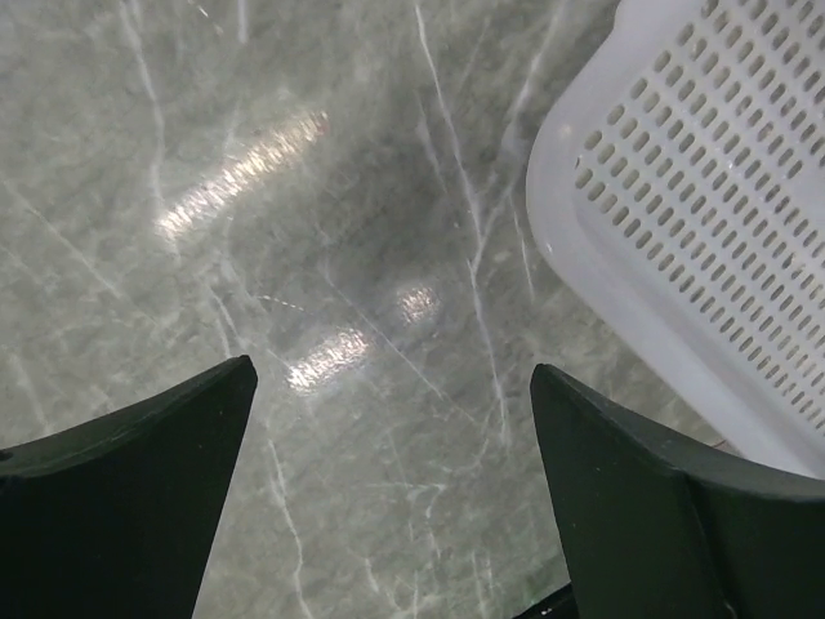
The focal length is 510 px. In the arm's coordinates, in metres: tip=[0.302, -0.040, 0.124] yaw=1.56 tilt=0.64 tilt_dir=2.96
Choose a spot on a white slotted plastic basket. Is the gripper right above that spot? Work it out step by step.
White slotted plastic basket: pixel (677, 170)
Going straight down, the gripper lands at: (373, 293)
Gap right in the image: about 0.157 m
Gap up in the image: about 0.064 m
Image right, in the arm's axes = (cos(yaw), sin(yaw)) = (cos(1.56), sin(1.56)) = (0.011, 1.000)
Image up, in the arm's axes = (-sin(yaw), cos(yaw)) = (-1.000, 0.011)
Move = gap right * image right + gap up * image up = 0.157 * (0.011, 1.000) + 0.064 * (-1.000, 0.011) = (-0.062, 0.158) m
Target = tip + move = (0.302, -0.040) + (-0.062, 0.158) = (0.240, 0.118) m
Distance to move = sqrt((-0.062)^2 + 0.158^2) = 0.170 m
Lined up (within 0.02 m)? 0.170 >= 0.02, so no
